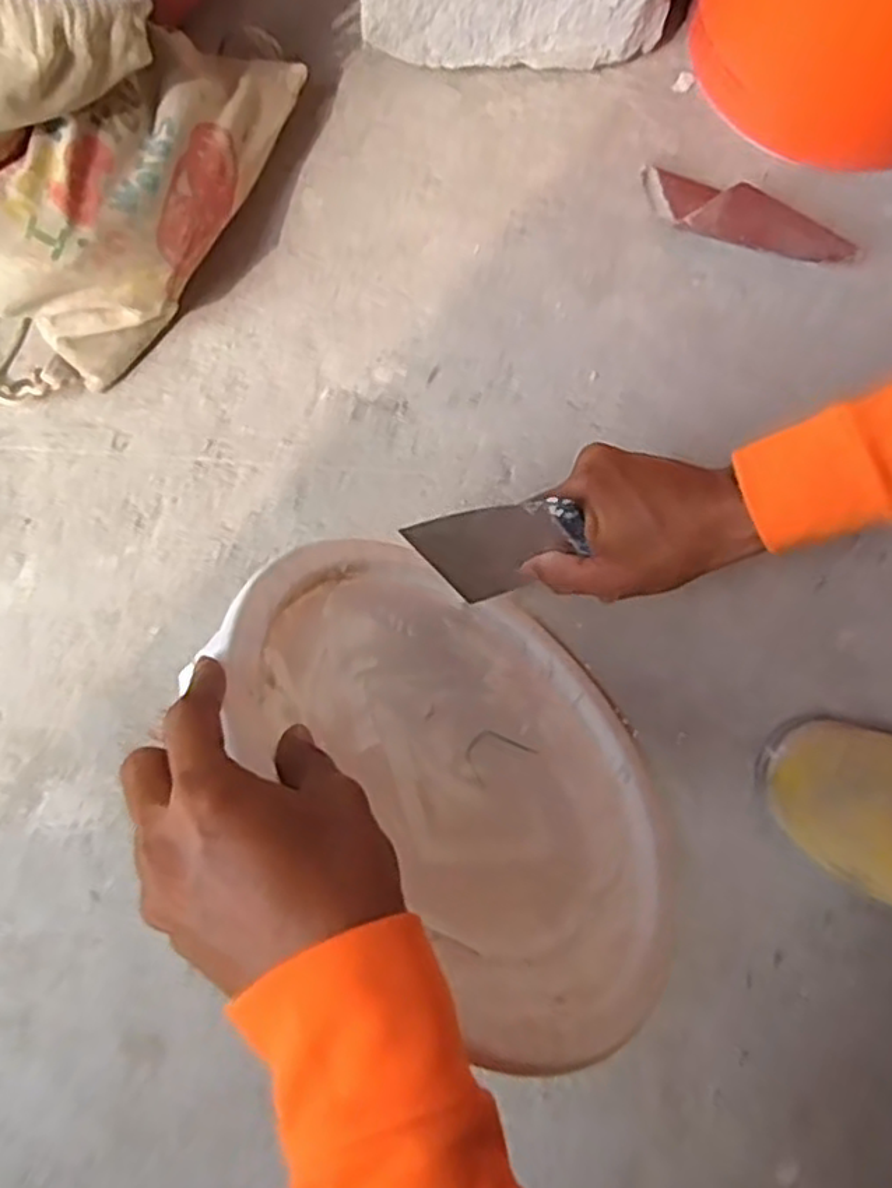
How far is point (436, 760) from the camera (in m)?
0.45
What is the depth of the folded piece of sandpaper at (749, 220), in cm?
65.6
